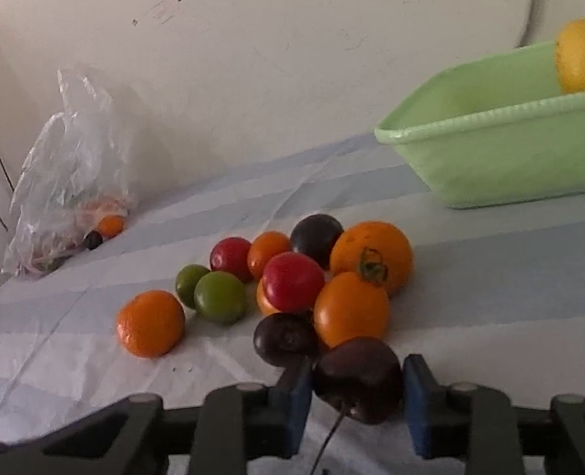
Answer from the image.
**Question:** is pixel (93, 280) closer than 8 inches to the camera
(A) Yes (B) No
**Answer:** (B)

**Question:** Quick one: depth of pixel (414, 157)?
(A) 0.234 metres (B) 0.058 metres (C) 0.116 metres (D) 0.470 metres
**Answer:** (A)

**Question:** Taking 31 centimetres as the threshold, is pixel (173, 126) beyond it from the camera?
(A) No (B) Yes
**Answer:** (B)

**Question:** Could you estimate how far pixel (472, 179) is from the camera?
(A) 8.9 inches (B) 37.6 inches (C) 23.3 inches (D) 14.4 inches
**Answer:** (A)

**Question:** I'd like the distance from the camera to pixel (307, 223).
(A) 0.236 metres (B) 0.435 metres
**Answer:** (A)

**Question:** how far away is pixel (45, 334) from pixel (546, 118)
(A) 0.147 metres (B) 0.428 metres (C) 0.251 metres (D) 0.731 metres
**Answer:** (B)

